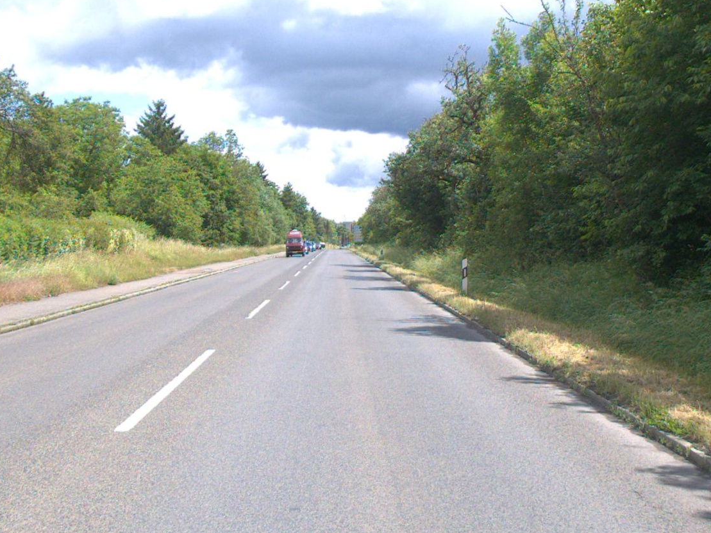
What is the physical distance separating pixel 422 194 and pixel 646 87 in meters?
44.8

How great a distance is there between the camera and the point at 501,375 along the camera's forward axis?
12.2 meters

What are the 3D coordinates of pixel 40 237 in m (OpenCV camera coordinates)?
(-12.28, -1.06, 40.45)

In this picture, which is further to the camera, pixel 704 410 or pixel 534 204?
pixel 534 204

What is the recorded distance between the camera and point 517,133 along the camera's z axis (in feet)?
112

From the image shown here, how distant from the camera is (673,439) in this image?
8083 millimetres

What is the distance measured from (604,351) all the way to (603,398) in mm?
3750

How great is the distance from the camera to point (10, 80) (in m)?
28.5

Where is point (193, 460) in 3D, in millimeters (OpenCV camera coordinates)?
(-1143, 1303, 7335)

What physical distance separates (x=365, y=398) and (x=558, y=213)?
21.7 m

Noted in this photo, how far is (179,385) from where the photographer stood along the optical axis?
1093cm

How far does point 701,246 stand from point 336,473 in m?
15.6

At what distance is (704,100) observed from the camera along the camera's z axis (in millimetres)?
17342

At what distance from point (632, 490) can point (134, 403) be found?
497cm

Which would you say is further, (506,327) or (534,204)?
(534,204)

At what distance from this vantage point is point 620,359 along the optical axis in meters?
12.4

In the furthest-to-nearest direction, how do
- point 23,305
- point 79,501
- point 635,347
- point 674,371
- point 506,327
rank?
point 23,305 → point 506,327 → point 635,347 → point 674,371 → point 79,501

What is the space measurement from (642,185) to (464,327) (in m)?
4.06

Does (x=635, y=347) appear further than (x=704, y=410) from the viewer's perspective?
Yes

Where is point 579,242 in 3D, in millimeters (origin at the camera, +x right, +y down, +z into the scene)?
(6480, -673, 29877)

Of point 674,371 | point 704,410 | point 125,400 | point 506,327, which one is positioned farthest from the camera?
point 506,327

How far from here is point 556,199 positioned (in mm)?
31791

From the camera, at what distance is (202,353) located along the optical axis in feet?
46.7
